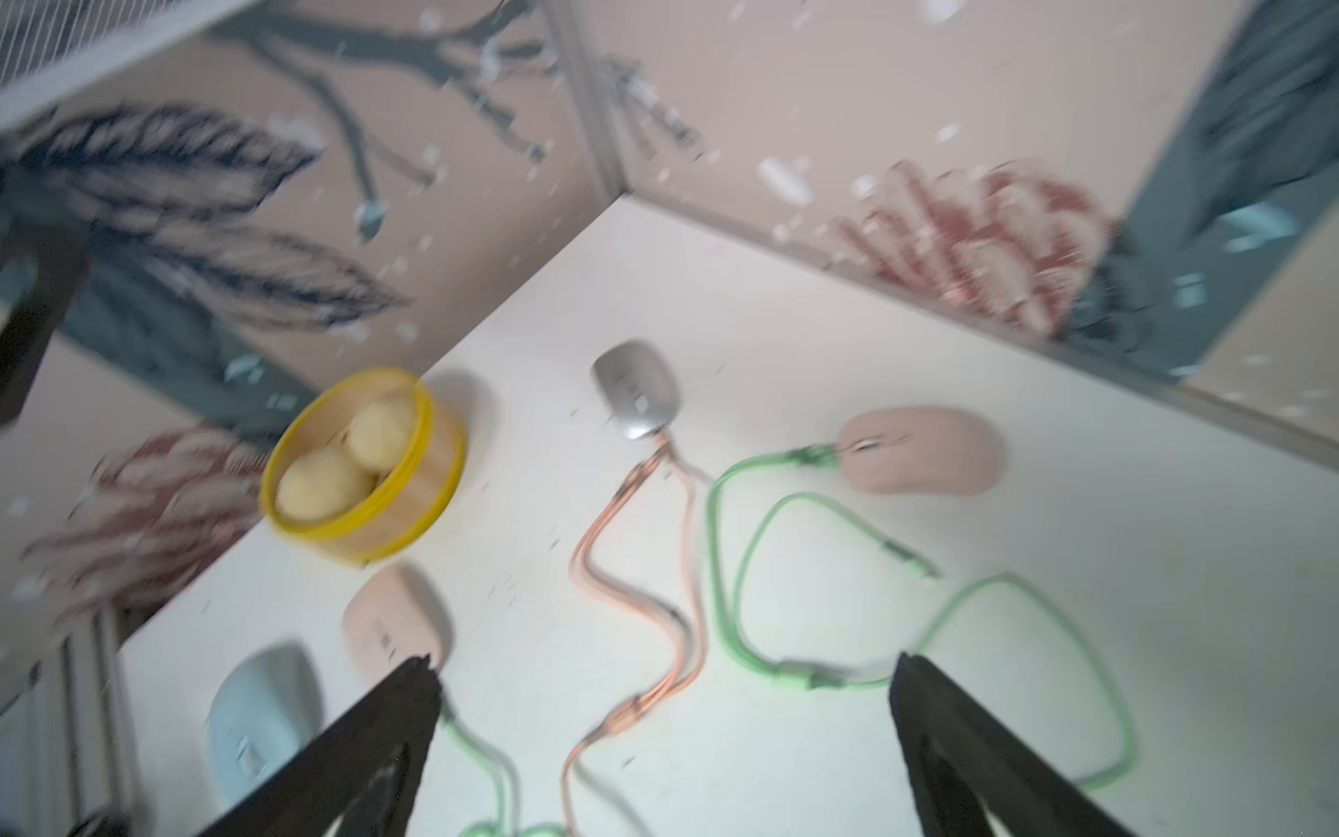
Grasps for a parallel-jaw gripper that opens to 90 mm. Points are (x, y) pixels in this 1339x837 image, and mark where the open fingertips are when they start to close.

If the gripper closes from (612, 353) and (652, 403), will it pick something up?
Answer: No

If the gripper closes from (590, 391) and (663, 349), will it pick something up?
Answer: Yes

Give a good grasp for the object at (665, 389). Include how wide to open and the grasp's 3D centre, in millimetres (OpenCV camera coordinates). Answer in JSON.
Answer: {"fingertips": [[599, 411], [667, 355]], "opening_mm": 86, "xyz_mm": [-31, -28, 461]}

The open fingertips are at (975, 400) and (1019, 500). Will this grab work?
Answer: No

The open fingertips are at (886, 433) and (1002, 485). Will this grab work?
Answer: No

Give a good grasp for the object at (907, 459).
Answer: [[896, 407], [918, 515]]

